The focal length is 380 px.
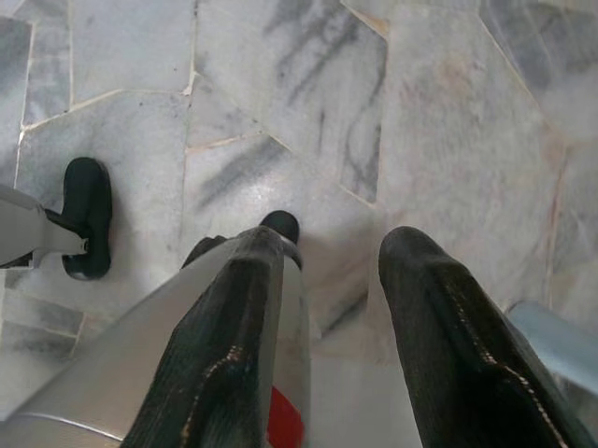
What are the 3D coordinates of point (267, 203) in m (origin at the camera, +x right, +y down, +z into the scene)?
(-0.054, -0.029, 0.641)

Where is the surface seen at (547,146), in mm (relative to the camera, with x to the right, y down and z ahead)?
(431, -131, 653)

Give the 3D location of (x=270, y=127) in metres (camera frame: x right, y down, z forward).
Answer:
(-0.049, -0.158, 0.635)

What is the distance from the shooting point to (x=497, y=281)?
26.08 inches

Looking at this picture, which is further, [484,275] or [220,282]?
[484,275]

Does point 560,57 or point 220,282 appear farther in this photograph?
point 560,57

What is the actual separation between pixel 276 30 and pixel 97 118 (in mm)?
334

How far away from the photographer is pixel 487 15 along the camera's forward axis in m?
0.635

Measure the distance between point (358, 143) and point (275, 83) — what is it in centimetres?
17.2

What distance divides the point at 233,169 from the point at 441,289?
23.44 inches

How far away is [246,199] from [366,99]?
0.870 ft

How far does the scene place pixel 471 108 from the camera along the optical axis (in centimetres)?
64.3

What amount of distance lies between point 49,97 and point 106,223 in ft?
0.765

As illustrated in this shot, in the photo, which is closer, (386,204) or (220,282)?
(220,282)

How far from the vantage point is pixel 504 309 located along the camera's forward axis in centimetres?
66.8

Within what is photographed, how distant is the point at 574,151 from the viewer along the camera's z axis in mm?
655

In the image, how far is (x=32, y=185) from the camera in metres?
0.636

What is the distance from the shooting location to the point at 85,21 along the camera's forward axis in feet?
2.033

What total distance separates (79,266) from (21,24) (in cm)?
41.2

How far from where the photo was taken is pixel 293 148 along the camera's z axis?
637 millimetres

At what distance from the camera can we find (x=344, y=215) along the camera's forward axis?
64.4 centimetres
